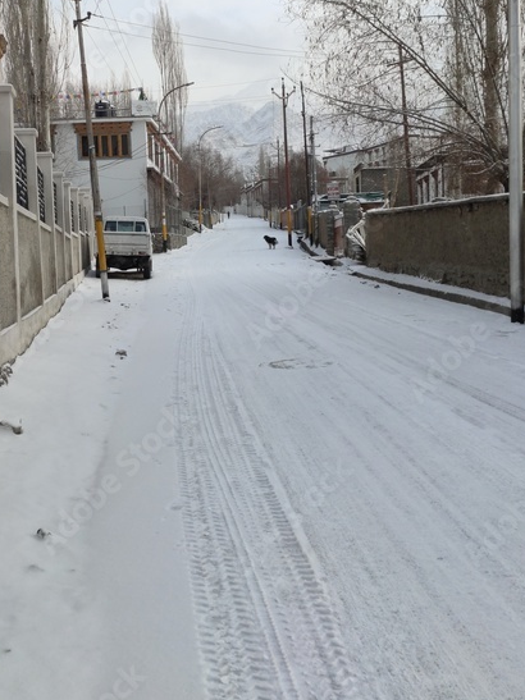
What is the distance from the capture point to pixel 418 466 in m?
5.28

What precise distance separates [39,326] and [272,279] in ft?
41.1

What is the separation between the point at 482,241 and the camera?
1415 centimetres

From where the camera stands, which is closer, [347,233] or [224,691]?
[224,691]

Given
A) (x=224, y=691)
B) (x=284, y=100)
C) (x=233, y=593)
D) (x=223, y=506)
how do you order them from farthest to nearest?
(x=284, y=100) > (x=223, y=506) > (x=233, y=593) > (x=224, y=691)

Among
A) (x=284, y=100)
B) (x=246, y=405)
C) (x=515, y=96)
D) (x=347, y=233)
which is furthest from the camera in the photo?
(x=284, y=100)

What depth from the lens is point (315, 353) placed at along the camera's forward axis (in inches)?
389

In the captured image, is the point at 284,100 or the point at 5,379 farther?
the point at 284,100

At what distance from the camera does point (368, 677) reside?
2.96 meters

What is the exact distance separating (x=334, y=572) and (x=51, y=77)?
30.7m

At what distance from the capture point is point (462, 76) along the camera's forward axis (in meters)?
17.6

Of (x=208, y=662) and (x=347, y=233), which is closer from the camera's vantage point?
(x=208, y=662)

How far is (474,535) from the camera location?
4136mm

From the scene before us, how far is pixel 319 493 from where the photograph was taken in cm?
488

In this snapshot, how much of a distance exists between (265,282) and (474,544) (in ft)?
62.3

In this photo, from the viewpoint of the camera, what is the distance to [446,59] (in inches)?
683

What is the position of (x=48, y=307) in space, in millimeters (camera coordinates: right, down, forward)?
(-3536, -699, 13413)

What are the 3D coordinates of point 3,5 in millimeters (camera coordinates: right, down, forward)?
(-10753, -14289, 33211)

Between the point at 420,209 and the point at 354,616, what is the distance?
1528cm

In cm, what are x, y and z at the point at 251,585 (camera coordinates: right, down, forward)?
(-5, 105, 372)

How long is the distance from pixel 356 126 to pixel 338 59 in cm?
143

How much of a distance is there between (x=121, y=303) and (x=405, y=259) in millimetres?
6618

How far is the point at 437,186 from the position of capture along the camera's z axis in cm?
4844
